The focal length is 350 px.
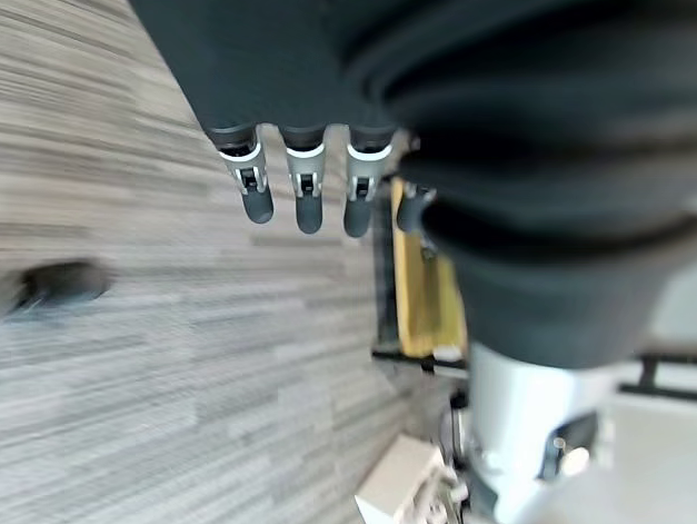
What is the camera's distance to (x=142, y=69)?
0.615 meters

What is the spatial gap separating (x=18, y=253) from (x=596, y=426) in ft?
2.177

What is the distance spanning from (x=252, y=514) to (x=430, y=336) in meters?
0.627

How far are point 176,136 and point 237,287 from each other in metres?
0.300

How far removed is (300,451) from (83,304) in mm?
553

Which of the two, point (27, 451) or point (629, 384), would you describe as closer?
point (27, 451)

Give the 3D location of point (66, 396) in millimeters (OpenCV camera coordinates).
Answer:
(-425, 203, 513)

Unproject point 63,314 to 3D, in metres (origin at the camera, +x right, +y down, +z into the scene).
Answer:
(-0.425, 0.079, 0.520)

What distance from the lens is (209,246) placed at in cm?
68.2

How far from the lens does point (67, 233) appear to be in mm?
530

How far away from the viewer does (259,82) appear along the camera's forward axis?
0.075 meters

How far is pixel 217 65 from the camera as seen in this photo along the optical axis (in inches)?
2.78

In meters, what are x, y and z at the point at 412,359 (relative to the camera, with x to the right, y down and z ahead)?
(0.171, 0.261, 0.894)

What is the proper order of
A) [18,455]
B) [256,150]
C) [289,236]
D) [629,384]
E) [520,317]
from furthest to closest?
[289,236], [629,384], [18,455], [256,150], [520,317]

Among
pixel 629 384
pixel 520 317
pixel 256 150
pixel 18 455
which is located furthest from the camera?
pixel 629 384

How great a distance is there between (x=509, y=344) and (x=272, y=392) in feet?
2.516

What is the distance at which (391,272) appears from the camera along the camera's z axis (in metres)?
1.068

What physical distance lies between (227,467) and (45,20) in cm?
80.9

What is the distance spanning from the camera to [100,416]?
1.774ft

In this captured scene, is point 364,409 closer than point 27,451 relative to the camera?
No

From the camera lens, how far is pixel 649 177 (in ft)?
0.156

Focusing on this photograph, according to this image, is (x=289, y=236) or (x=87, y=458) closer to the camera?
(x=87, y=458)

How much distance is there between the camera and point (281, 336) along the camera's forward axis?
785mm
